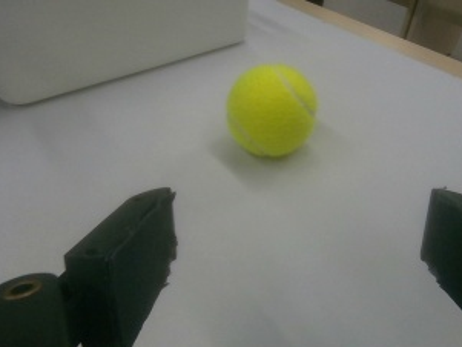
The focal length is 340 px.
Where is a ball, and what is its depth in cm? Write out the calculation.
Position in the image: (272, 109)
Edges: (271, 65), (271, 157)
Size in the image = 157 - 65 = 92 px
Real size ≈ 6.3 cm
Depth = focal length × real size / size in the image = 340 × 6.3 / 92 = 23.3 cm
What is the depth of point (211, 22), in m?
0.359
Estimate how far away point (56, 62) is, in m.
0.286
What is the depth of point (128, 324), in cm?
6.7
